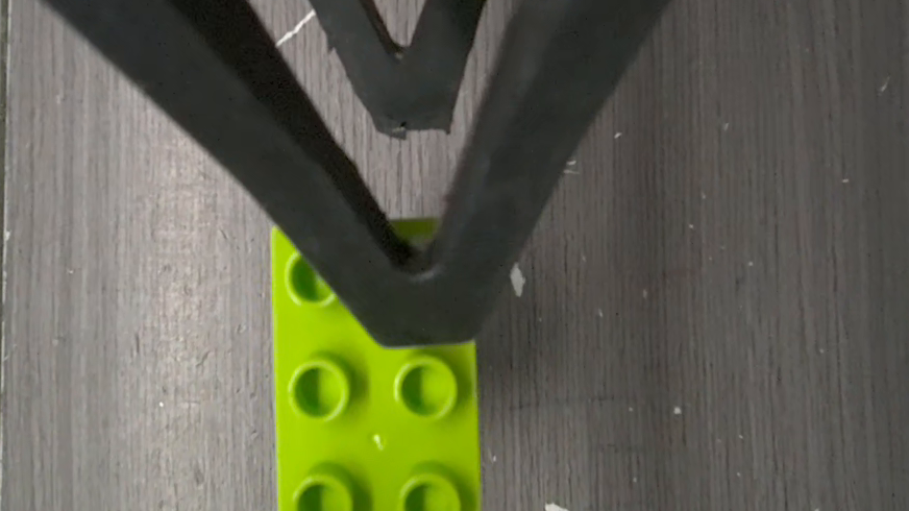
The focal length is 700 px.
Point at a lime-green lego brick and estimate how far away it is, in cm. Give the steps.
Pixel: (378, 411)
Edge pixels: (275, 389), (475, 383)
Apparent size = sqrt((475 - 275)^2 + (389 - 383)^2) = 200 px
Physical size ≈ 3.0 cm
Depth = focal length * physical size / apparent size = 700 * 3.0 / 200 = 10.5 cm
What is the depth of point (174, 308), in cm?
24.0
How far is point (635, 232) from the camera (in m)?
0.225
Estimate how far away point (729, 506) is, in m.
0.219
